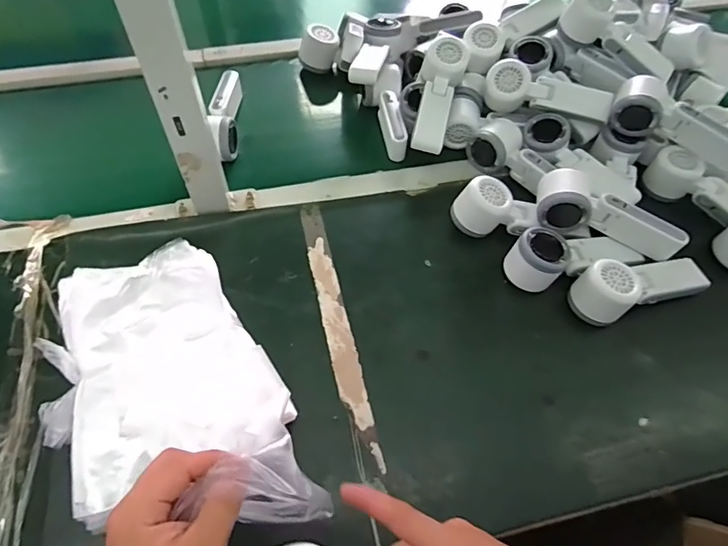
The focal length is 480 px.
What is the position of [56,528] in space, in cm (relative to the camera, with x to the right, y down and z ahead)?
(-26.1, 21.6, 40.5)

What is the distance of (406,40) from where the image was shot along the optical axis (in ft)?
2.485

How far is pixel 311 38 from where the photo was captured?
735 millimetres

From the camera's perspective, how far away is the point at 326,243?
578 millimetres

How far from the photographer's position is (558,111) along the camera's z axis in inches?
25.25

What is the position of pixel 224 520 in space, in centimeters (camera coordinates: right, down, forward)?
(-8.6, 15.2, 29.5)

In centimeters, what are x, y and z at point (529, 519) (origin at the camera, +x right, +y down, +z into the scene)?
(14.6, 21.7, 42.6)

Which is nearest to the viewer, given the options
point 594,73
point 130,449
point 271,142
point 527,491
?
point 130,449

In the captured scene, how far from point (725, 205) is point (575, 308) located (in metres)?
0.261

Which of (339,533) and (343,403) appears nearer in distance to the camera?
(339,533)

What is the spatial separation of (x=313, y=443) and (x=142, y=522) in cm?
18.7

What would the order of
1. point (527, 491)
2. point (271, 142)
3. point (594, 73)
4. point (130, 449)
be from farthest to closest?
point (271, 142) > point (594, 73) > point (527, 491) > point (130, 449)

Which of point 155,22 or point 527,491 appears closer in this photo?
point 155,22

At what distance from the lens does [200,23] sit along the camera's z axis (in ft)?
3.438

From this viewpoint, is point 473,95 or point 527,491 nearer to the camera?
point 527,491

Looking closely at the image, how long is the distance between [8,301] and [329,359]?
35.8 cm

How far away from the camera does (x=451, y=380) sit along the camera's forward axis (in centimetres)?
51.4

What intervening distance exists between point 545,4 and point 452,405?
57.9 cm

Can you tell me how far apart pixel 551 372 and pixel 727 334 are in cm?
19.4

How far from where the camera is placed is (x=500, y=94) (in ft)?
2.104

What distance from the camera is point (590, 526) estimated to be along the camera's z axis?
2.189ft

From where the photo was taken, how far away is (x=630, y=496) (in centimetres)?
43.5

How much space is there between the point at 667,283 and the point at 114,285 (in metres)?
0.586
